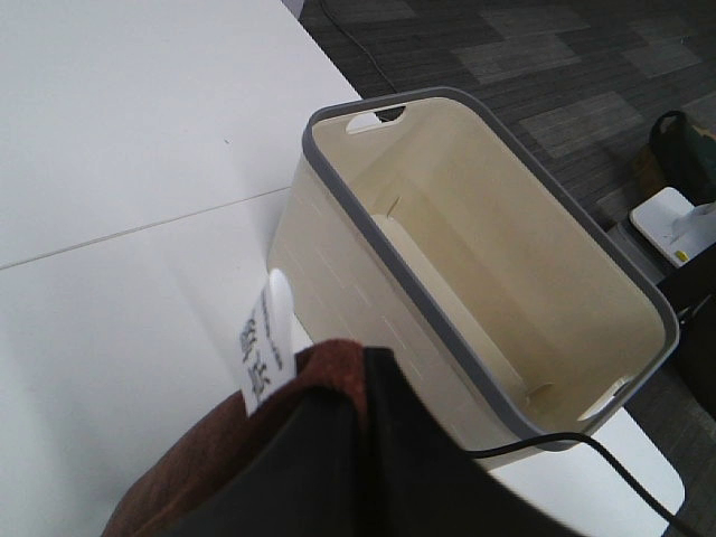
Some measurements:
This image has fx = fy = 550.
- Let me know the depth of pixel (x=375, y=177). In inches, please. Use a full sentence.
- Relative to the camera, pixel (x=375, y=177) sits at a depth of 27.3 inches.
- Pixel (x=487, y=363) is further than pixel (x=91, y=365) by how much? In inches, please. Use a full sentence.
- Along the depth axis, pixel (x=487, y=363) lies beyond pixel (x=91, y=365) by 6.5 inches.
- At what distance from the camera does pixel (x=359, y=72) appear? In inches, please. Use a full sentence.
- In camera coordinates, pixel (x=359, y=72) has a depth of 95.5 inches.
